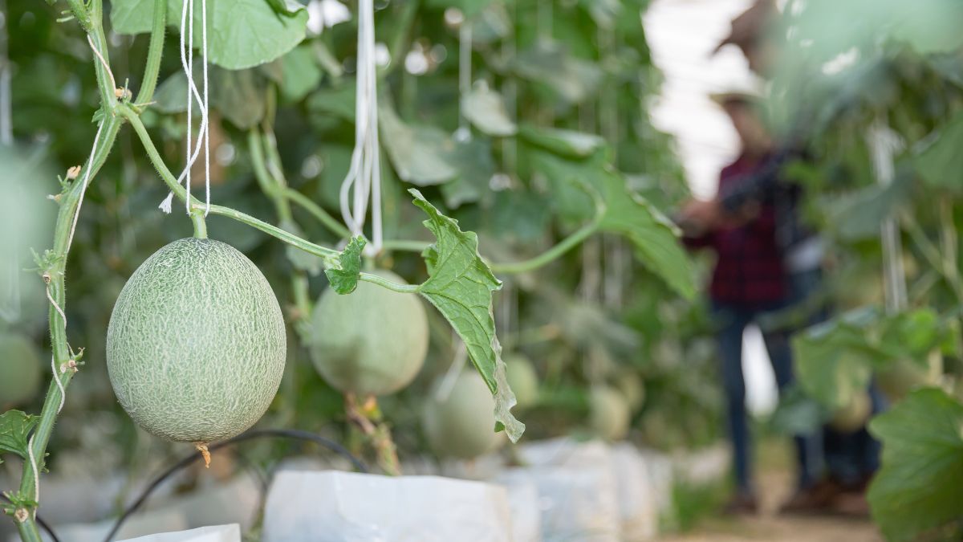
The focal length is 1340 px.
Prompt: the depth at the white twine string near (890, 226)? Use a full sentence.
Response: From the lens, the white twine string near (890, 226) is about 12.4 ft away.

